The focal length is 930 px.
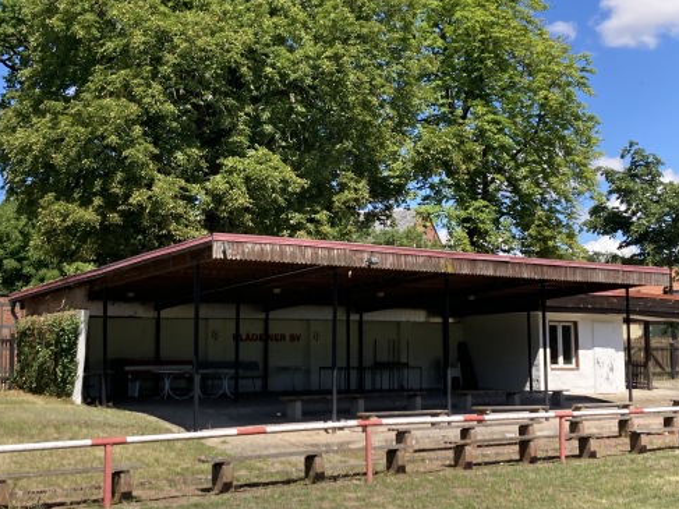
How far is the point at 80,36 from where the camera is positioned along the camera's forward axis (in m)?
23.5

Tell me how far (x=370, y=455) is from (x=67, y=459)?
420 centimetres

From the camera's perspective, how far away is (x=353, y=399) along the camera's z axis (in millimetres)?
19593

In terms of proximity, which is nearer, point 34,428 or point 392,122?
point 34,428

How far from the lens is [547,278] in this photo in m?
17.8

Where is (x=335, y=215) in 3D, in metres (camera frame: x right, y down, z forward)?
(-0.12, -1.11, 26.55)

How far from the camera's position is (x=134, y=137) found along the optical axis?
22887 mm

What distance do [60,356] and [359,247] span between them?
907 cm

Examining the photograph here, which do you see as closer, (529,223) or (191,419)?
(191,419)

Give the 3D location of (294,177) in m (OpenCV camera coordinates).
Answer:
(-1.14, -1.96, 23.87)

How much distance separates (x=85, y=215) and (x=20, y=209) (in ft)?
15.6

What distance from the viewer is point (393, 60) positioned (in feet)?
94.3

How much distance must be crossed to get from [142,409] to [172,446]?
18.1 ft

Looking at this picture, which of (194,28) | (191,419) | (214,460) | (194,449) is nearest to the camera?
(214,460)

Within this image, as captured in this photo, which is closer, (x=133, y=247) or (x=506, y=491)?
(x=506, y=491)

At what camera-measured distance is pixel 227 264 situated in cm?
1600

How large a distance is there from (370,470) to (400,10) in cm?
1951

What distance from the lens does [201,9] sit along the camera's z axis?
24.5 metres

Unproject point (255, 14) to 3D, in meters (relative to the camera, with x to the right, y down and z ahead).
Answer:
(-2.24, -6.43, 24.98)

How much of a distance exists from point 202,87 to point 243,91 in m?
1.25

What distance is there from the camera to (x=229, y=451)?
14112 millimetres

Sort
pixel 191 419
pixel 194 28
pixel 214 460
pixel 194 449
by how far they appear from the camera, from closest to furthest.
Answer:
pixel 214 460, pixel 194 449, pixel 191 419, pixel 194 28

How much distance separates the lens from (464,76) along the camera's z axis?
1272 inches
